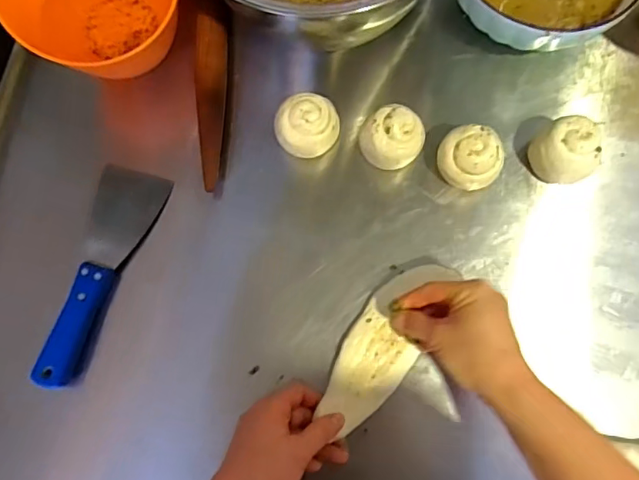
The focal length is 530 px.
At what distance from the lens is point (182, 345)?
87.4cm

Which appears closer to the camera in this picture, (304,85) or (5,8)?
(5,8)

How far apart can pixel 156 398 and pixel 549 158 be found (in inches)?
27.51

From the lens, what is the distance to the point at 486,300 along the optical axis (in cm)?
40.0

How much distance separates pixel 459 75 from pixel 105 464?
78.3 centimetres

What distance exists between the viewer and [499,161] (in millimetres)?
476

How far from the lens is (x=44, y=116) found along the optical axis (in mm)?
707

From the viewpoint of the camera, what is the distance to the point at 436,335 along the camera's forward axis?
404mm

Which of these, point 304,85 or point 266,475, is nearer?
point 266,475

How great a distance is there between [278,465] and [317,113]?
30.4 cm

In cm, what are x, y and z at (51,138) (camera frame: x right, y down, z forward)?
(-36.7, -13.9, 72.5)

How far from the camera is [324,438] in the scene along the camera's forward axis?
42.7 cm

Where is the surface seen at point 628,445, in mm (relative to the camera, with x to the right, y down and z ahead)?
(262, 174, 448)

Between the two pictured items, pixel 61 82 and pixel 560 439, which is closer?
pixel 560 439

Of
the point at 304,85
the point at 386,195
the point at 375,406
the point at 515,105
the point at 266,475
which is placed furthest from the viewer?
the point at 304,85

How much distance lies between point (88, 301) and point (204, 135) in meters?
0.19

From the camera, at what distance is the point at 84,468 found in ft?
2.74

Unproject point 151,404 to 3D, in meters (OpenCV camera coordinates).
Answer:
(-0.275, 0.268, 0.862)

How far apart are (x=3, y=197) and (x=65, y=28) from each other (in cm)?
27.8

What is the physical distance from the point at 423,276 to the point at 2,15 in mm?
449

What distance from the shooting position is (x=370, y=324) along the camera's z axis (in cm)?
48.1

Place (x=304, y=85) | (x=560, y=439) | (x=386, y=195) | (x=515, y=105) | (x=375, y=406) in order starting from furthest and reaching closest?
(x=304, y=85) > (x=515, y=105) > (x=386, y=195) > (x=375, y=406) > (x=560, y=439)

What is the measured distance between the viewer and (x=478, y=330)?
384 mm
